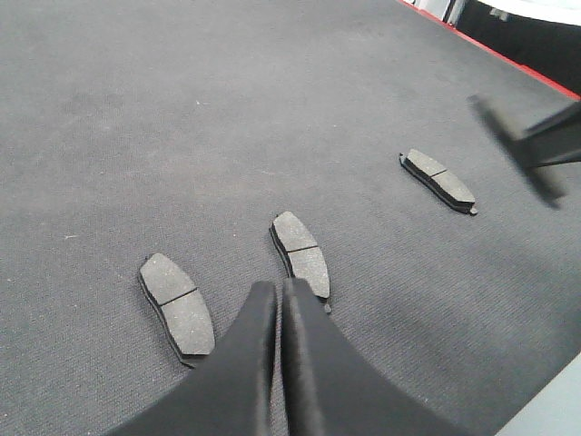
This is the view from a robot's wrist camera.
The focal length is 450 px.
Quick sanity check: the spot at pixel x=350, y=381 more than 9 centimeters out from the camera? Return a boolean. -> false
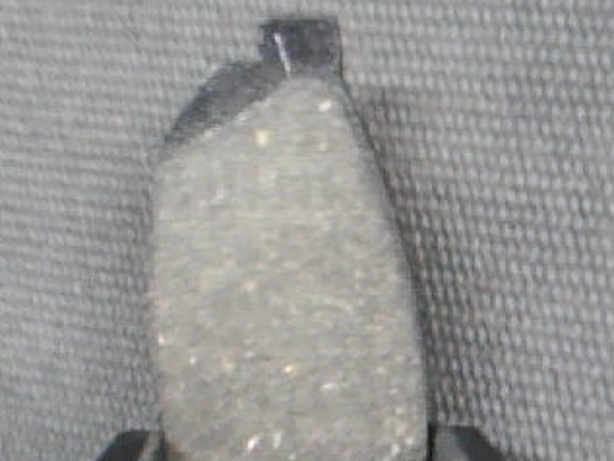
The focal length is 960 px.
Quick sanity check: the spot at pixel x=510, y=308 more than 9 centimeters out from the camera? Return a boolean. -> true
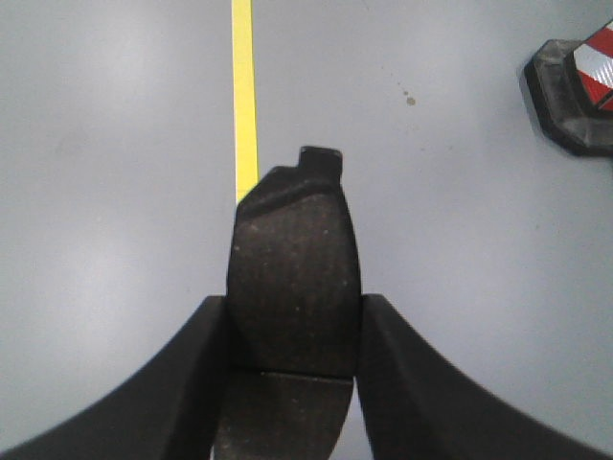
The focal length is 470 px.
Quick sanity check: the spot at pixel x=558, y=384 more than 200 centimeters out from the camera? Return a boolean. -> false
